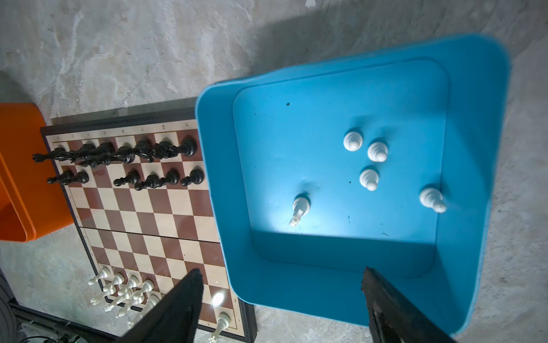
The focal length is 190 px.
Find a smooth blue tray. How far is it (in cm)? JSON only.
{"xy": [421, 95], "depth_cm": 15.0}
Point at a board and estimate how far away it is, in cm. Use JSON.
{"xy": [149, 235], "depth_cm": 26.2}
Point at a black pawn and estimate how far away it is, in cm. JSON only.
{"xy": [132, 177], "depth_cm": 23.1}
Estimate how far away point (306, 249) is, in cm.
21.3
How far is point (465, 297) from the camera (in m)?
0.13
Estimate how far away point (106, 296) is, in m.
0.34
